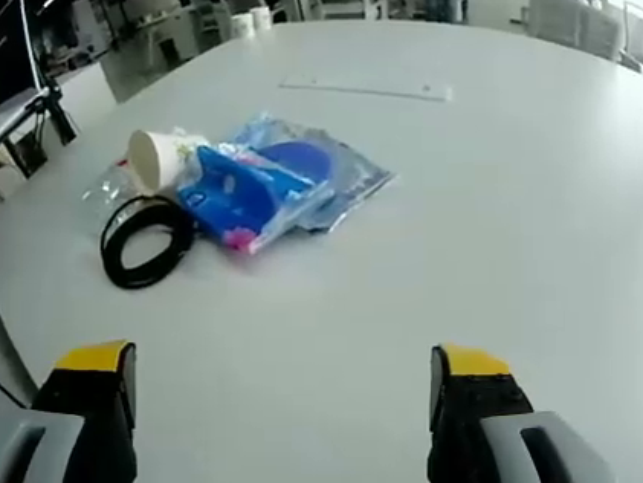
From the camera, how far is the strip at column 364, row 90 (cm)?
47.7 cm

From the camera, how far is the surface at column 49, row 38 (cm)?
283.8 cm

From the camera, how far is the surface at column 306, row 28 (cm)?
86.6 cm

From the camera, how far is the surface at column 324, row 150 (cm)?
35.1 cm

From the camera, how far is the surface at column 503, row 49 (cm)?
59.3 cm

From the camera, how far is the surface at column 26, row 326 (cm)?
23.4 cm

